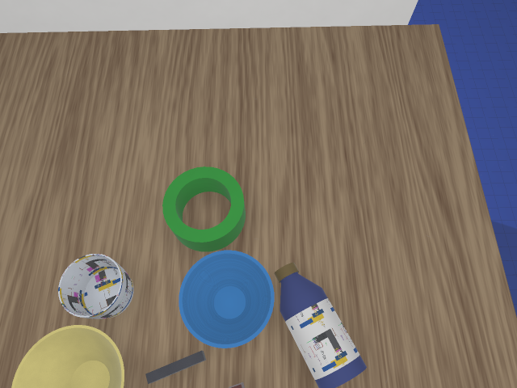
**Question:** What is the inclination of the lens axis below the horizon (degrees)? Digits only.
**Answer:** 67

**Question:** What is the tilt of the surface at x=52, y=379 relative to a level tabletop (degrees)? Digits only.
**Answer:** 57

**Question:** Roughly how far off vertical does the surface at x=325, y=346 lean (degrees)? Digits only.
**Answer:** 80

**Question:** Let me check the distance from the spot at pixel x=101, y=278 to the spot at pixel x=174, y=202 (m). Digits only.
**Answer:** 0.145

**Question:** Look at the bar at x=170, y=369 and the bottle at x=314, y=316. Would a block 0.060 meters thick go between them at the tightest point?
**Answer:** Yep.

